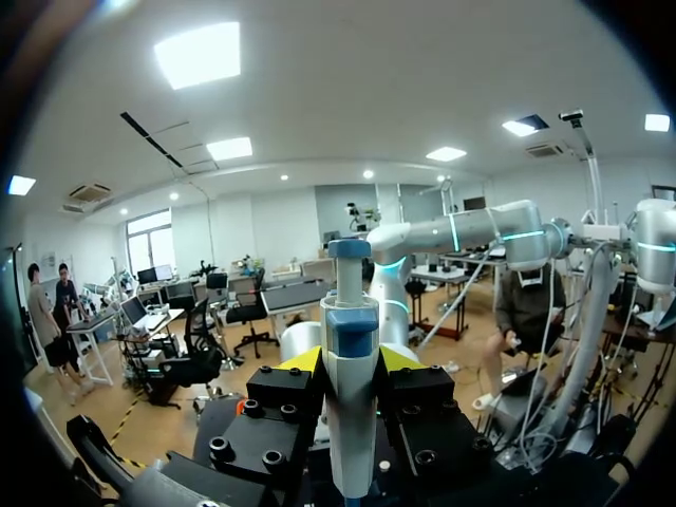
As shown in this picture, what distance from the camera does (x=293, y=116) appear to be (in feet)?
6.783

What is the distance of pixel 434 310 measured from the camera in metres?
3.257

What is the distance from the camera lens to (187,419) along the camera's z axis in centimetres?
114.0

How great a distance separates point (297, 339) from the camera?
31.6cm

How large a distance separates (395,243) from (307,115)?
2.319 meters

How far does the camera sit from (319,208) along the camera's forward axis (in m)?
5.389

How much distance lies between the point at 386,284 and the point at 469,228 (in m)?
0.259

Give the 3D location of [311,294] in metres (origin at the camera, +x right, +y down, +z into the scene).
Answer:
(-0.344, 0.275, 2.033)

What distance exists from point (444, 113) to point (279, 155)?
253.9 cm

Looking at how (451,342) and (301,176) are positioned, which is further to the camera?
(301,176)

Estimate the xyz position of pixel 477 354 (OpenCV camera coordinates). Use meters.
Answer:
(1.295, 0.903, 1.849)

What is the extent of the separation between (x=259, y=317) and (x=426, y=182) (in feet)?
19.191

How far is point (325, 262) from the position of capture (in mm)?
5049

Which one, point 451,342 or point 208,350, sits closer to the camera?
point 208,350

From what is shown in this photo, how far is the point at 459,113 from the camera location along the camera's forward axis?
206.9 cm

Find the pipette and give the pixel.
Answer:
(349,318)

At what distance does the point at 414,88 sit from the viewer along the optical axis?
1642 millimetres

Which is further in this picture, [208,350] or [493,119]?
[493,119]
